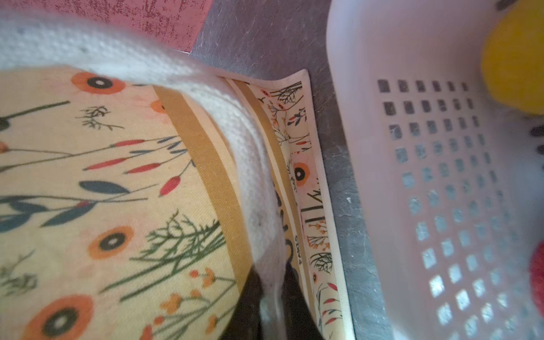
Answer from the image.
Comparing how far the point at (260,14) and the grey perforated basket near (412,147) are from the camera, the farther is the point at (260,14).
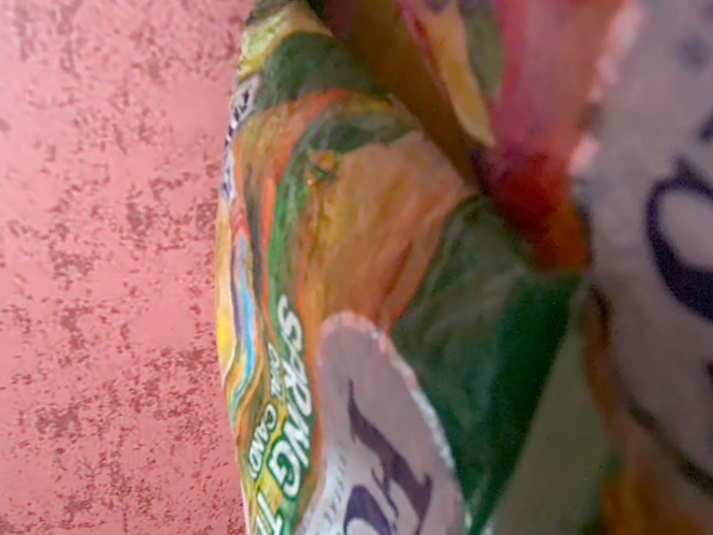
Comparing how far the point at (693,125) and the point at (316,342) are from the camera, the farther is the point at (316,342).
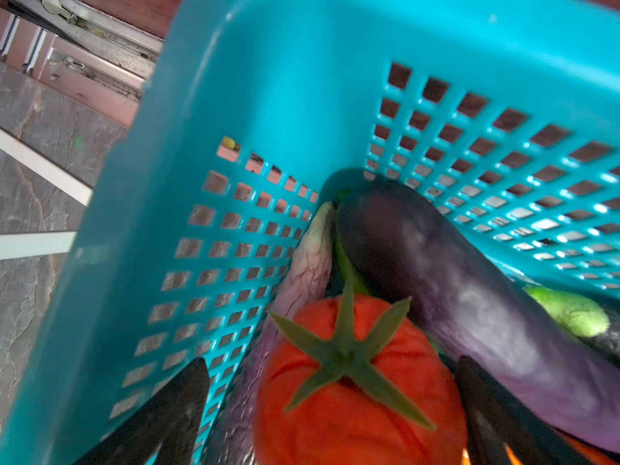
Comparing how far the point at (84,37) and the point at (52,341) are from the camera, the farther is the point at (84,37).
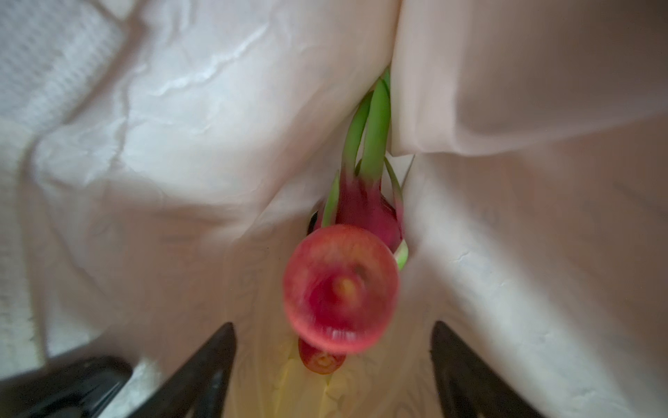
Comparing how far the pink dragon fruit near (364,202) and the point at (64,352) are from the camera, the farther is the pink dragon fruit near (364,202).
